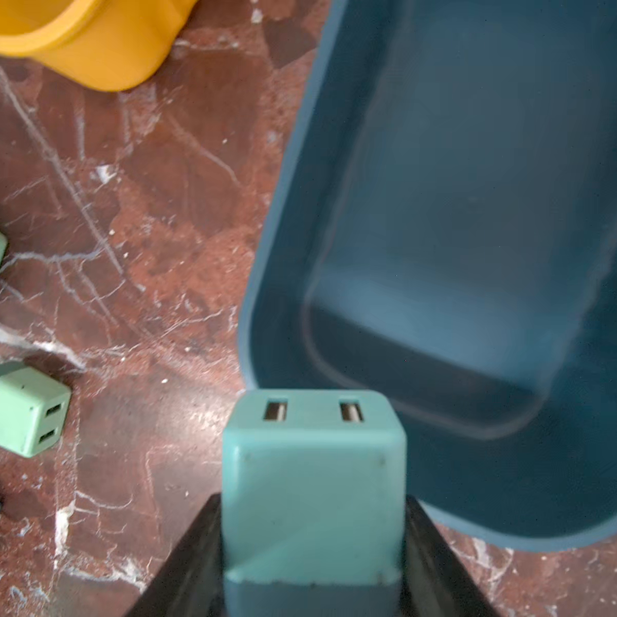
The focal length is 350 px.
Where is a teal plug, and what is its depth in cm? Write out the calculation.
Location: (315, 446)
Edge pixels: (221, 503), (404, 504)
Size in pixels = √((404 - 221)² + (504 - 503)²) = 183 px
Actual size ≈ 3.9 cm
Distance from the camera = focal length × actual size / size in pixels = 350 × 3.9 / 183 = 7.5 cm
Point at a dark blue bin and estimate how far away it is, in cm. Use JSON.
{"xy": [538, 230], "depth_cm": 17.3}
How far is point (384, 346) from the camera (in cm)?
19.1
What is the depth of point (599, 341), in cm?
16.2
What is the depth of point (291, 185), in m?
0.130
